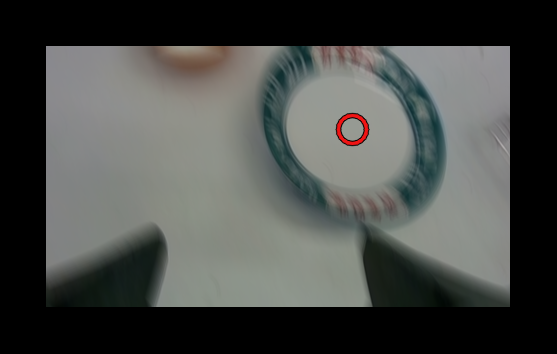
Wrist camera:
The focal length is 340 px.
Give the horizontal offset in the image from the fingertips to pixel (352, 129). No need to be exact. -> right 4 inches
